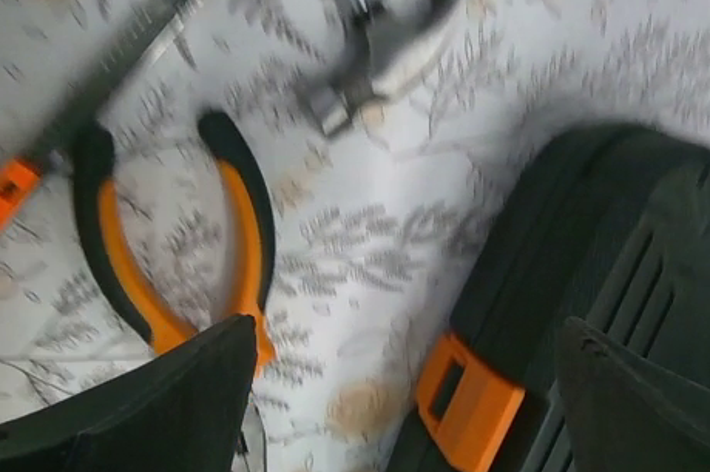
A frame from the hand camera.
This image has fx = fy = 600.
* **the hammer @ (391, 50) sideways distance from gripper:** Left 5 mm.
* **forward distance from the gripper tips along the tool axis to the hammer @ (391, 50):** 99 mm.
